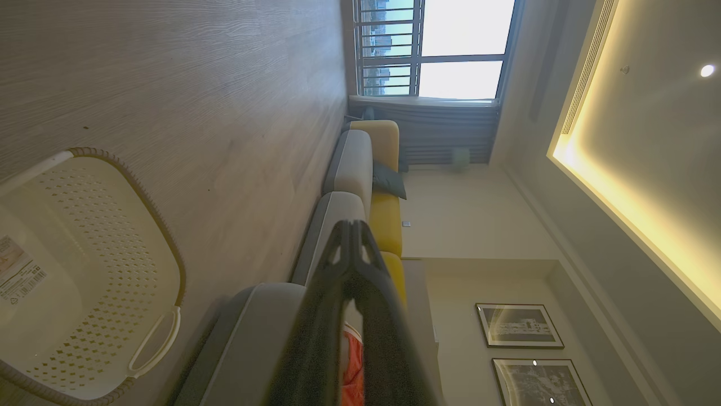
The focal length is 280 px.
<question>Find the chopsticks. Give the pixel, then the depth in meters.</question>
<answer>I don't see the chopsticks anywhere in the frame.</answer>
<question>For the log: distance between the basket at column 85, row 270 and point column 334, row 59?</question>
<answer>2.82 meters</answer>
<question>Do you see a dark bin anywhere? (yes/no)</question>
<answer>no</answer>
